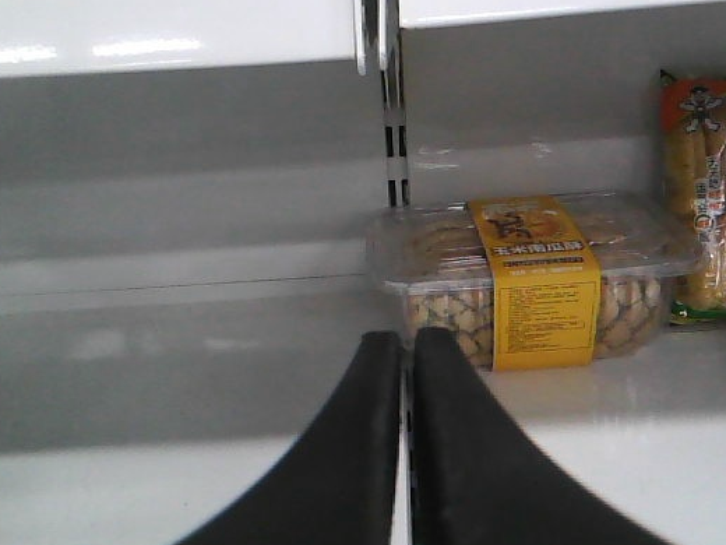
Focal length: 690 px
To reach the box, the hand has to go right.
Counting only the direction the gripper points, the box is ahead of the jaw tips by 35 cm.
